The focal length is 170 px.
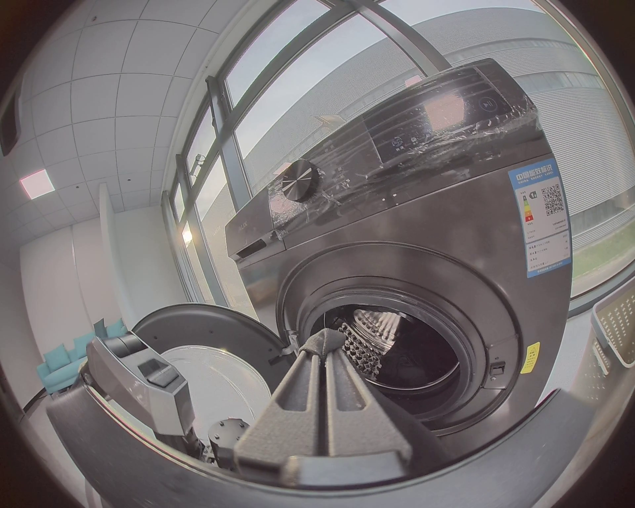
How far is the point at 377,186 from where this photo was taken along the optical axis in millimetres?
173

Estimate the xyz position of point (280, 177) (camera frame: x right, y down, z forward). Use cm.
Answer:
(-6.1, -12.2, 26.1)

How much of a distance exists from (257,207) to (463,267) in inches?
12.85

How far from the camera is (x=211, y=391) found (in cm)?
24.3

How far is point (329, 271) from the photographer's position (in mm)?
258

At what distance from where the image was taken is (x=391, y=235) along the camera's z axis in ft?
0.604

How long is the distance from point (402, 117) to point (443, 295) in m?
0.203

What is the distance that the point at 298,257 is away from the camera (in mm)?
275

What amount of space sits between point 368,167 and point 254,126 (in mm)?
1530

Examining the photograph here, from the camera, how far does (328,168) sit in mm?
203

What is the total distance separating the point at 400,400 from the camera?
0.296 metres

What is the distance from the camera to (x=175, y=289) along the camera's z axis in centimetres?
272.9

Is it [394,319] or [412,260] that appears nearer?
[412,260]

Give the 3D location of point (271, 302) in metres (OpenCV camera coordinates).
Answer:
(-0.103, 0.108, 0.362)

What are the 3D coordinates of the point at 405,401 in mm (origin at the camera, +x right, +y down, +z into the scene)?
(194, 331, 285)

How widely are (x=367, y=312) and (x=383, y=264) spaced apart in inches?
16.90

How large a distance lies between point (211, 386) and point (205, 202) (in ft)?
7.712

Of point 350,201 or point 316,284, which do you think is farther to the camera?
point 316,284

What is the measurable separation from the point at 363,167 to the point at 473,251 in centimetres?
14.6

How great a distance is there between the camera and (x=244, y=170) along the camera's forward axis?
53.02 inches

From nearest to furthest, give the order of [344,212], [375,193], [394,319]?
[375,193] < [344,212] < [394,319]

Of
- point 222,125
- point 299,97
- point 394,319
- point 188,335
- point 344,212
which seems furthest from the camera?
point 222,125

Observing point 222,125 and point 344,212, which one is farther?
point 222,125
